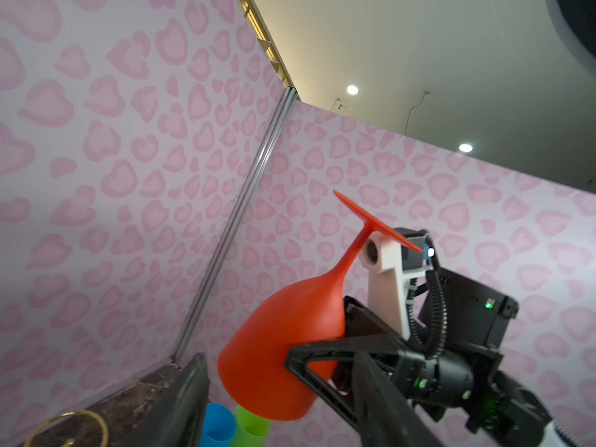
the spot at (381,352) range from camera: 0.180 meters.
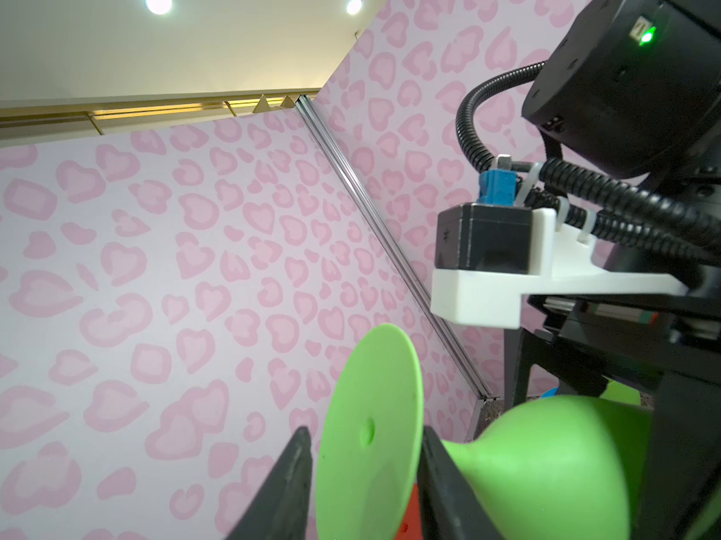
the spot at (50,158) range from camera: 0.447 meters.
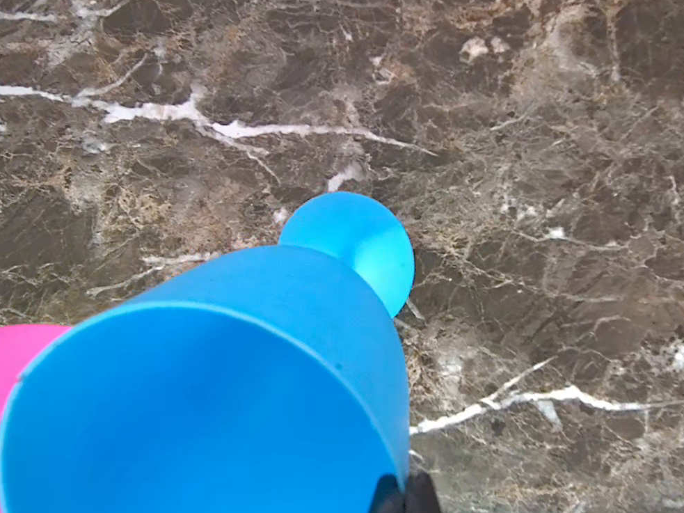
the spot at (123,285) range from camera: 0.295 meters.
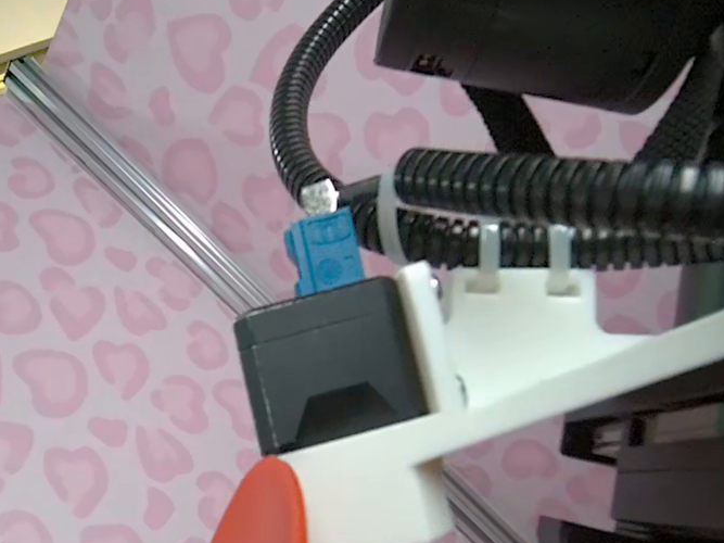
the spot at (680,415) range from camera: 0.143 meters.
